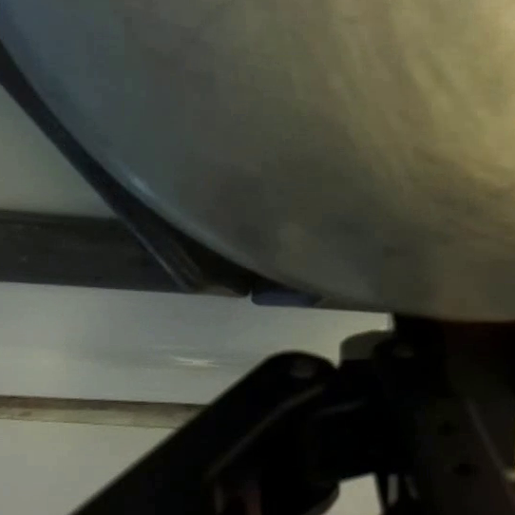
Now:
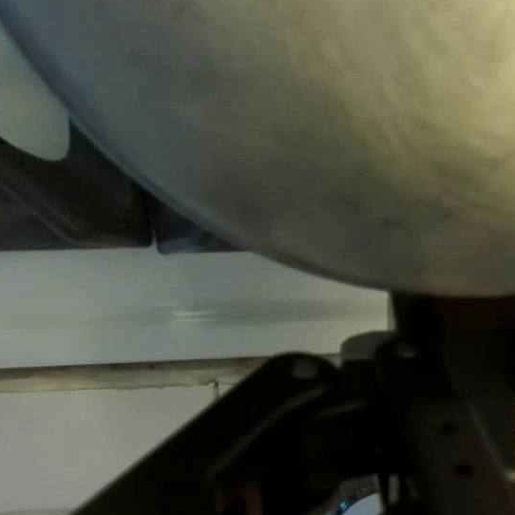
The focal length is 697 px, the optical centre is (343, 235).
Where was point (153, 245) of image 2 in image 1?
[249, 296]
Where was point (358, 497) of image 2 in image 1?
out of view
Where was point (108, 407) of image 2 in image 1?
hidden
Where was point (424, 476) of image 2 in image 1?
on the gripper
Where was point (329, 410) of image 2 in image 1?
on the gripper
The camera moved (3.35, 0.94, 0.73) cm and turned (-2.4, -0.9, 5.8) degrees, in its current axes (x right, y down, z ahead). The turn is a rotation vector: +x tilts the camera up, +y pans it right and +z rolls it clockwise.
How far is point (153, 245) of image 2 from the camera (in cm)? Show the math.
In image 1: (249, 296)
Lens distortion: small
Without the rotation = (249, 296) rotated by (2.4, 0.9, -5.8) degrees = (266, 275)
Shift in x = 266 - 153 = 113 px
Pixels from centre = 266 - 343 = -77 px
Depth = (focal length * move right - pixels from centre * move ahead) / shift = (697 * 3.35 - (-77) * 0.73) / 113 = (2334.95 - (-56.21)) / 113 = 2391.16 / 113 = 21.2 cm
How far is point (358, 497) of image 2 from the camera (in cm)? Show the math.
In image 1: out of view, so can't triangulate
Estimated depth ≈ 23.7 cm
